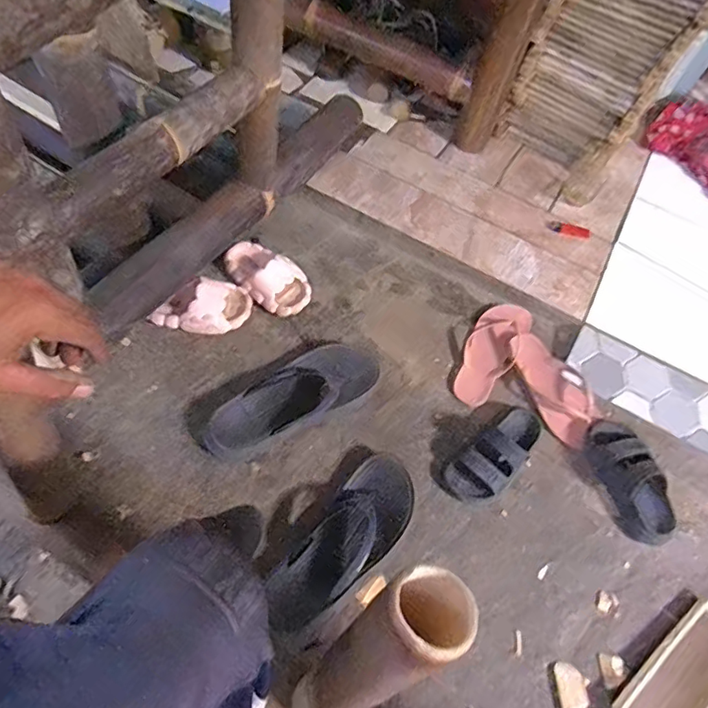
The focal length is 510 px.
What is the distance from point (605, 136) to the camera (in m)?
1.024

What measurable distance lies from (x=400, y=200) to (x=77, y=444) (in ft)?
2.368

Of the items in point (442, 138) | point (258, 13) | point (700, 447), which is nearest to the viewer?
point (258, 13)

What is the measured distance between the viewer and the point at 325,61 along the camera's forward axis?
3.827 feet

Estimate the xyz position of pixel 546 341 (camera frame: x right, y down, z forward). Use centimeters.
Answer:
(34.7, -2.3, 92.1)

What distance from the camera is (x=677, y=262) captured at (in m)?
1.054

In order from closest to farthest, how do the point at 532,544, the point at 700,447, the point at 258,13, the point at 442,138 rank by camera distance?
the point at 258,13
the point at 532,544
the point at 700,447
the point at 442,138

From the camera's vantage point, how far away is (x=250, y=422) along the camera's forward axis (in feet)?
2.573

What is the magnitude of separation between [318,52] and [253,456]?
0.933 m

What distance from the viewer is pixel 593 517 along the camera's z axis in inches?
31.17

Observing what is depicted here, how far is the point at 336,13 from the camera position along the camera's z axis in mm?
1120

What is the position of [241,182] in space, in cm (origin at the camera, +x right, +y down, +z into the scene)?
(-18.4, -28.0, 83.3)

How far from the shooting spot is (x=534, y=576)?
29.44 inches

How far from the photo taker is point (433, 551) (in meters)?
0.751

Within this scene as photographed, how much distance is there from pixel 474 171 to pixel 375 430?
625 millimetres

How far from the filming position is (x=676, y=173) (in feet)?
3.752

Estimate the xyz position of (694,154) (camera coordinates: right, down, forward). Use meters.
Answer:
(0.764, -0.446, 1.147)

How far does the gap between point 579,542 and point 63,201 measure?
2.696 feet

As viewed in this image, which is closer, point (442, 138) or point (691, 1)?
point (691, 1)

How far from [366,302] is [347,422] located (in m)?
0.245

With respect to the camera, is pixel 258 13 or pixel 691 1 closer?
pixel 258 13

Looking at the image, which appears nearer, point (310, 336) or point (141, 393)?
point (141, 393)

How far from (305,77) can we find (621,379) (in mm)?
923
